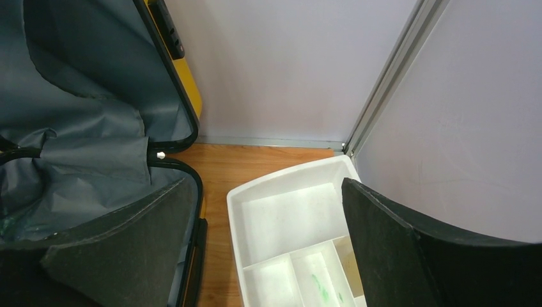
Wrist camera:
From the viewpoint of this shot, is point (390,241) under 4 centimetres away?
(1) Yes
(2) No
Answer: 2
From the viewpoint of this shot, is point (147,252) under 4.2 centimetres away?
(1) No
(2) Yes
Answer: 1
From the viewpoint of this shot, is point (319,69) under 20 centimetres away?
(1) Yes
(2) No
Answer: 2
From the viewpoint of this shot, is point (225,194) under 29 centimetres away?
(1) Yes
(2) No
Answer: 2
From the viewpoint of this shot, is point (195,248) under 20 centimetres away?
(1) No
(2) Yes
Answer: 1
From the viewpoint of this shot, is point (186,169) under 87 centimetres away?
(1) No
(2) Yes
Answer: 2
